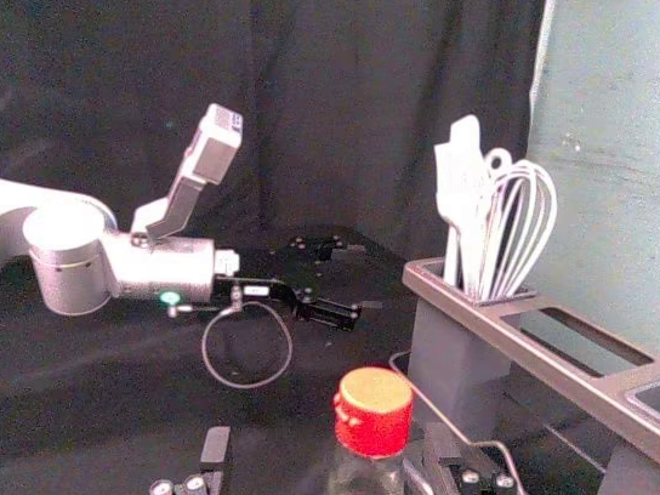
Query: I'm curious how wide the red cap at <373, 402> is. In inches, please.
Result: approx. 1in
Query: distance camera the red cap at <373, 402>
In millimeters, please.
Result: approx. 180mm
